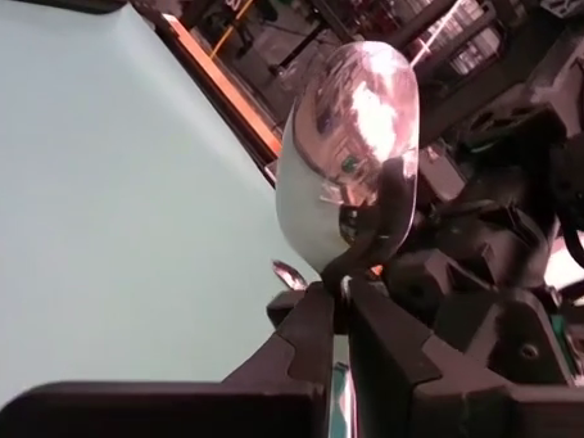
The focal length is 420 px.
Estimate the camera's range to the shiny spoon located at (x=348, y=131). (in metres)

The shiny spoon located at (x=348, y=131) sits about 0.097 m away.

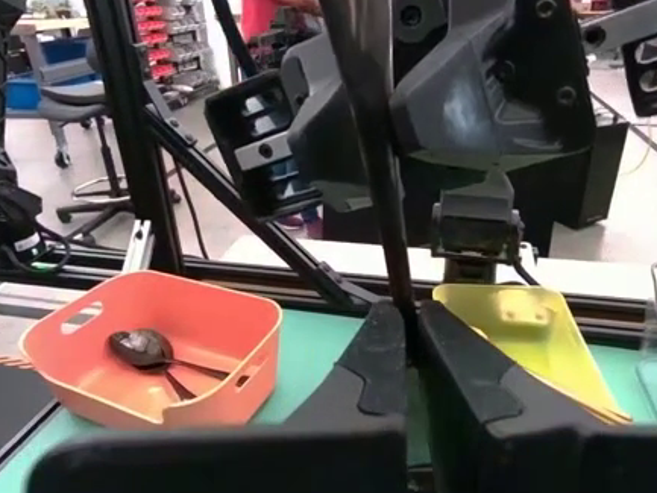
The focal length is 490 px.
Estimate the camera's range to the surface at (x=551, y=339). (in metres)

The surface at (x=551, y=339) sits about 0.466 m away.

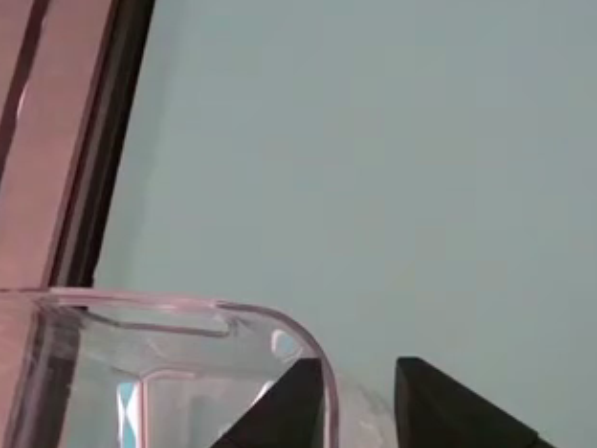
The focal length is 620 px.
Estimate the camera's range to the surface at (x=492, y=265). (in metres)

The surface at (x=492, y=265) sits about 0.267 m away.

